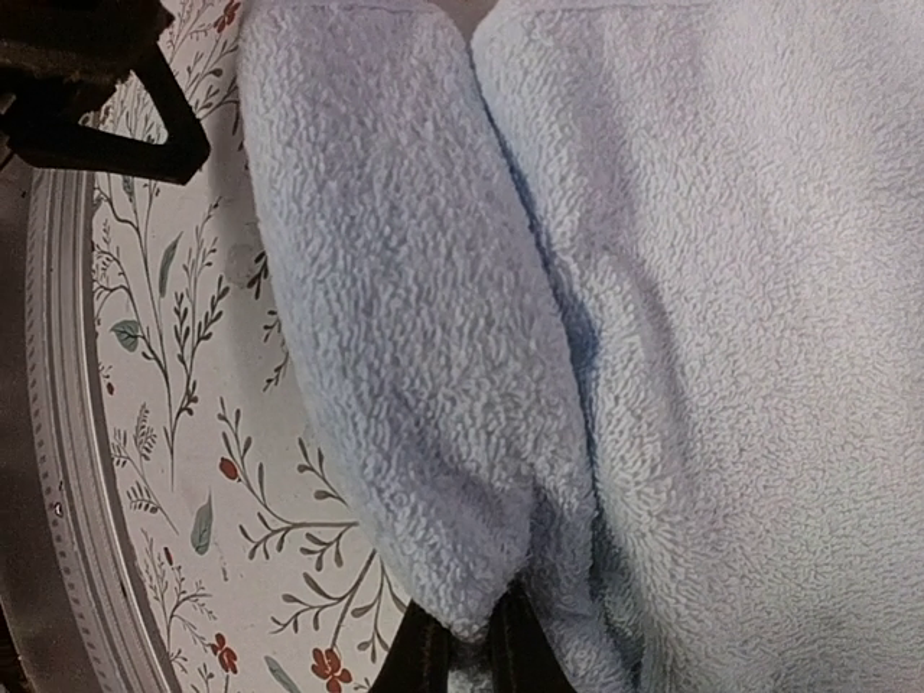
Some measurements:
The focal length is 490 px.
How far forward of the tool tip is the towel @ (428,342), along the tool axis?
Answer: The approach-axis offset between the TCP and the towel @ (428,342) is 0.7 in.
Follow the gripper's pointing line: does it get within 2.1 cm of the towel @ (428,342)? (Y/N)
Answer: N
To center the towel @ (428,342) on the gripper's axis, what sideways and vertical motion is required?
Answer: To line the gripper up with the towel @ (428,342) in its own frame, it should move 0.3 in left and 2.0 in up.
